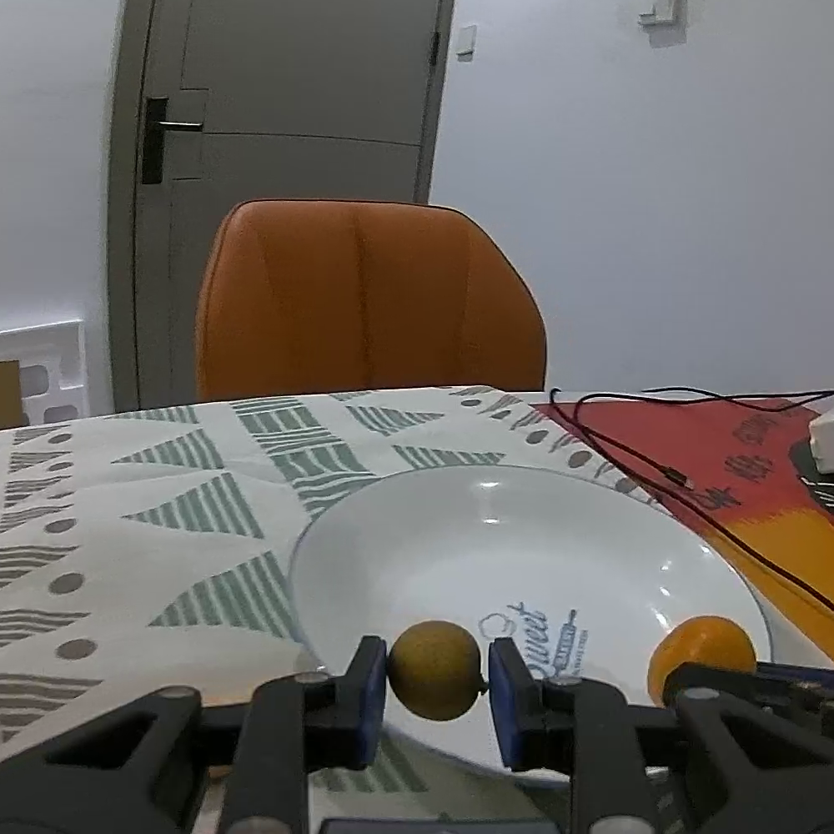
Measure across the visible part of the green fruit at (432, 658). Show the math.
Actual size ≈ 2.3 cm
Endpoints: (428, 621), (441, 721)
Size in pixels = √((441 - 428)² + (721 - 621)²) = 101 px
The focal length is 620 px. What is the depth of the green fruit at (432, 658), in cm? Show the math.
Distance from the camera = focal length · actual size / size in pixels = 620 · 2.3 / 101 = 14.1 cm
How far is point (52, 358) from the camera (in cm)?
133.8
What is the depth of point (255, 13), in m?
1.152
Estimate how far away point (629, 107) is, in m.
0.935
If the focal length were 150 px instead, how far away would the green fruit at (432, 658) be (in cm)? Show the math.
Distance from the camera = focal length · actual size / size in pixels = 150 · 2.3 / 101 = 3.4 cm
